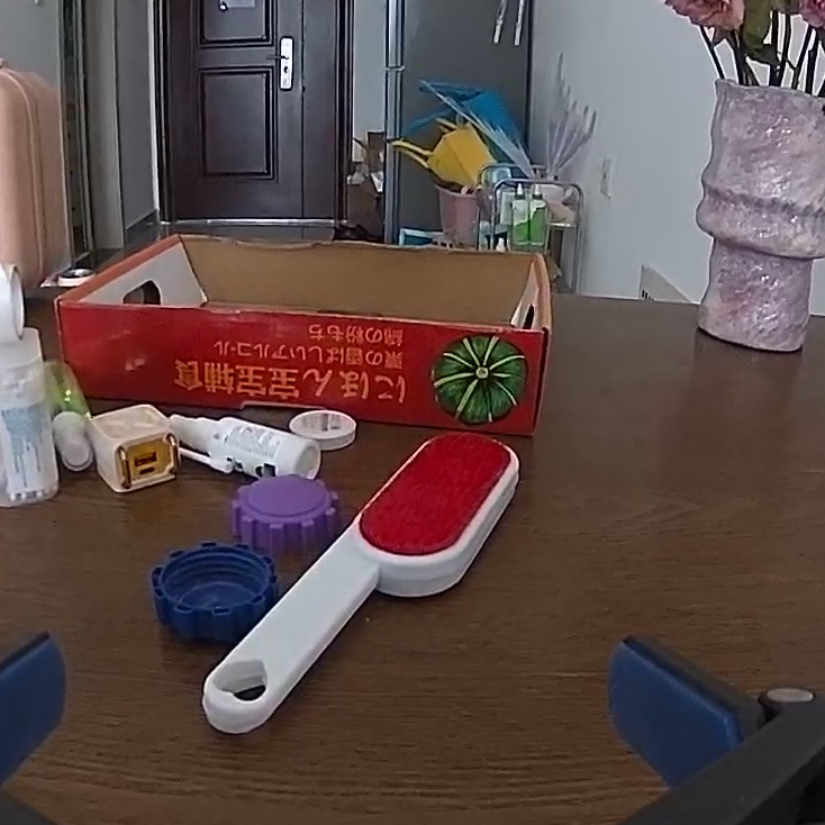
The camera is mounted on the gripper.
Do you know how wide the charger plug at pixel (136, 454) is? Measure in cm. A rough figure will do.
The charger plug at pixel (136, 454): about 5 cm.
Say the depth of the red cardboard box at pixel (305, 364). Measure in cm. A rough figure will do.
I'd say 52 cm.
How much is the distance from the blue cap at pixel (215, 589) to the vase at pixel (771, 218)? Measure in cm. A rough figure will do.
Looks like 57 cm.
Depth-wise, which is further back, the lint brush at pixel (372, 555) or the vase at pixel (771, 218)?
The vase is further.
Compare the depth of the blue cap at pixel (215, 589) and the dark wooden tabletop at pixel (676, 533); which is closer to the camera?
The nearer one is the blue cap.
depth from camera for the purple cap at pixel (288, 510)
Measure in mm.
405 mm or so.
